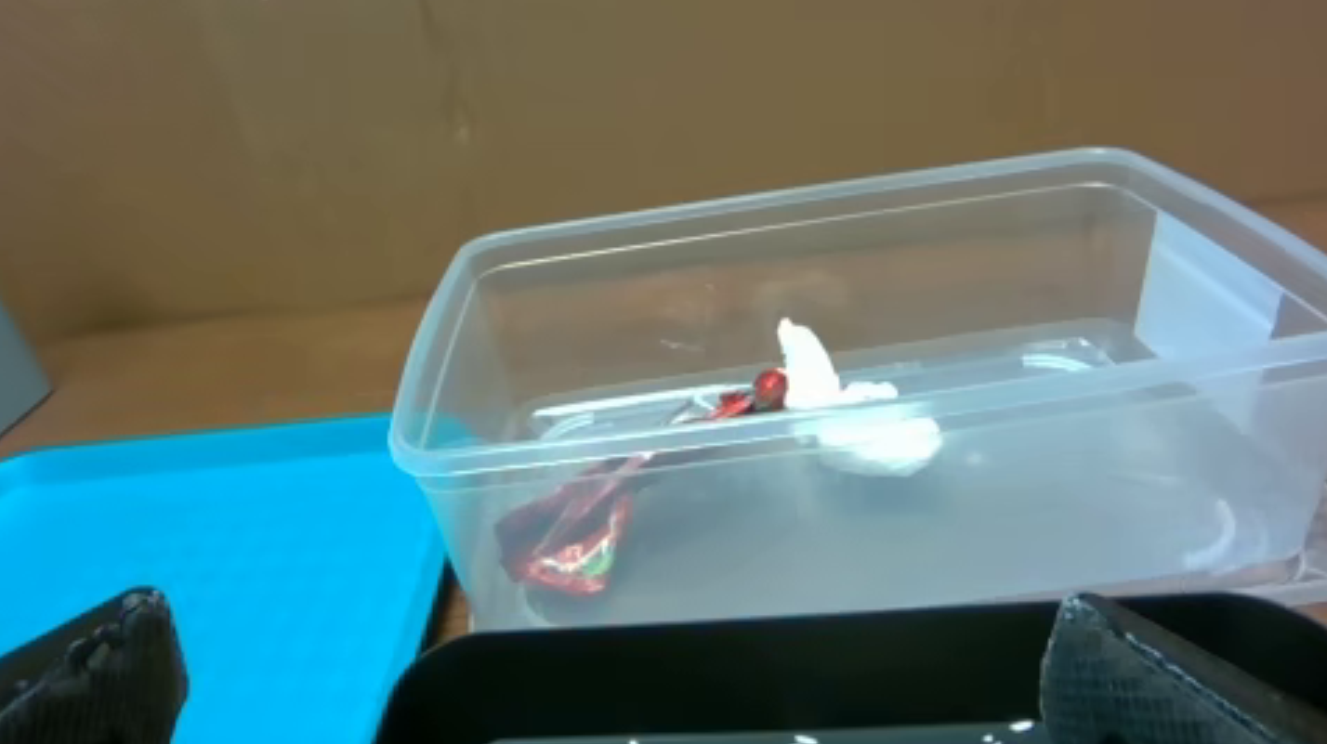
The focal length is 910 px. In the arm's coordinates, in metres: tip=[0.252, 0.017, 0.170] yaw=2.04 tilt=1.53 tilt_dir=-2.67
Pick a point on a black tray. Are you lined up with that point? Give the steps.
Black tray: pixel (519, 711)
Where the gripper would land if lowered straight down: below the picture
Error right in the picture ≈ -0.057 m
Error up in the picture ≈ 0.135 m
Picture right, in the arm's axes = (cos(yaw), sin(yaw)) = (cos(2.04), sin(2.04)) = (-0.452, 0.892)
Picture up, in the arm's axes = (-sin(yaw), cos(yaw)) = (-0.892, -0.452)
Move = error right × picture right + error up × picture up = -0.057 × (-0.452, 0.892) + 0.135 × (-0.892, -0.452) = (-0.095, -0.112) m
Goal = tip + move = (0.252, 0.017) + (-0.095, -0.112) = (0.157, -0.095) m
Length of the move = √((-0.095)² + (-0.112)²) = 0.147 m
Lined up (within 0.02 m)? 0.147 ≥ 0.02, so no
